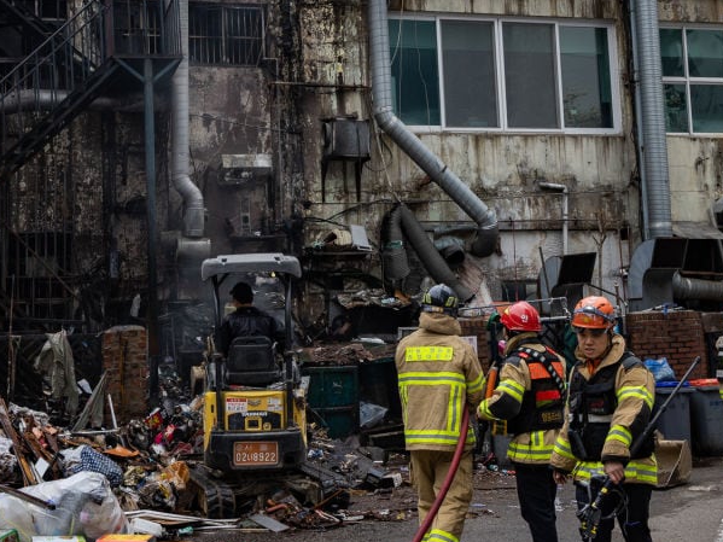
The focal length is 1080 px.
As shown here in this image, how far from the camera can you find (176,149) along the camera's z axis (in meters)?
15.7

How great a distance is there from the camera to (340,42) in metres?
17.2

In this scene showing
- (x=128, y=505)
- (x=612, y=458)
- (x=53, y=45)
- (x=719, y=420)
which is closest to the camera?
(x=612, y=458)

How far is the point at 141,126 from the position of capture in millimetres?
16519

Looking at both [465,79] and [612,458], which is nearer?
[612,458]

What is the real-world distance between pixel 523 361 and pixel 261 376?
3713 mm

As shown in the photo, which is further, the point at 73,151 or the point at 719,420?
the point at 73,151

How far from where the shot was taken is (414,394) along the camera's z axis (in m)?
7.37

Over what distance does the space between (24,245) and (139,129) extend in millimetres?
2494

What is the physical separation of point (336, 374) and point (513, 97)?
6.76 metres

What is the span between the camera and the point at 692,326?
588 inches

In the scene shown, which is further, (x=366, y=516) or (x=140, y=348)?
(x=140, y=348)

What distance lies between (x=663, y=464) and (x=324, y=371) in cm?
449

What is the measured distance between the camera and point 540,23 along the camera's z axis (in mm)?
18479

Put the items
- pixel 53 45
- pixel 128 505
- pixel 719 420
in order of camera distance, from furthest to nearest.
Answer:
pixel 53 45 → pixel 719 420 → pixel 128 505

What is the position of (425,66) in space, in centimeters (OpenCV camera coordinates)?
(106, -339, 1785)

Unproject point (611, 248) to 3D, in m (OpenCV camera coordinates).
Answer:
(4.17, -0.39, 18.22)

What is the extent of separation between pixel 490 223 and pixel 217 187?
4302 mm

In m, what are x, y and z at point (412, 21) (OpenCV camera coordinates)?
(0.84, -4.15, 17.80)

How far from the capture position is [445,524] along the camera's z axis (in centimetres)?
706

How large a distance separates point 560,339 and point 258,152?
5747 millimetres

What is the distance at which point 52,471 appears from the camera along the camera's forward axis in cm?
1064

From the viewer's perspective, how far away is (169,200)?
53.5ft
